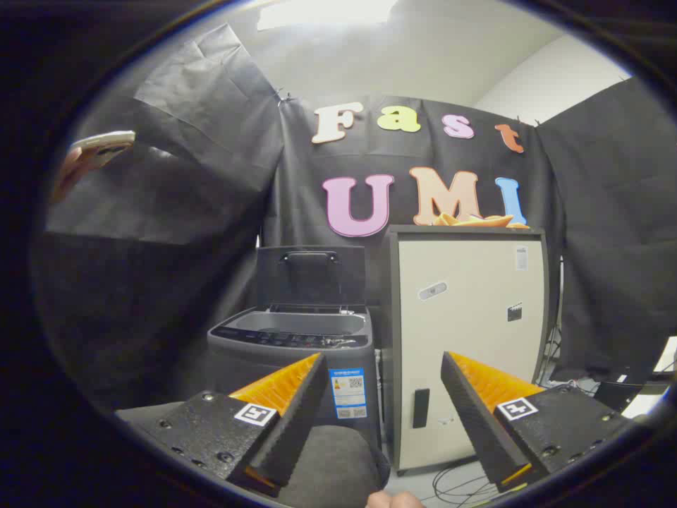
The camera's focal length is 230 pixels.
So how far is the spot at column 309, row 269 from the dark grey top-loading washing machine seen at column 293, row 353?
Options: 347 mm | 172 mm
347 mm
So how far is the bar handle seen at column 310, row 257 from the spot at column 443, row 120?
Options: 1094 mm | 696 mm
1094 mm
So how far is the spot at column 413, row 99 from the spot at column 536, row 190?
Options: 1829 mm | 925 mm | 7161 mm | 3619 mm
925 mm
